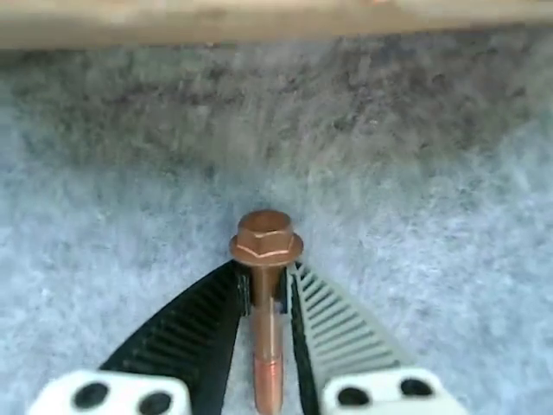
I want to know how far the point at (205, 79) is from the camera. In centimeters, please.
Answer:
10 cm.
Depth of the copper bolt at (263, 245) from the viewer in centimeters?
Answer:
10 cm.
distance the point at (351, 52) and the copper bolt at (263, 245)
In centimeters, please.
Answer:
5 cm.
how far away is the point at (320, 111) from the camera in this shot
In centimeters, please.
Answer:
10 cm.
Checking: how far is the point at (351, 52) from my camera right now in centimeters?
Answer:
10 cm.
Distance of the point at (507, 213) relative to the point at (320, 111) in centimeters?
Answer:
6 cm.
Depth of the point at (272, 79) from the viewer in centimeters?
Answer:
10 cm.
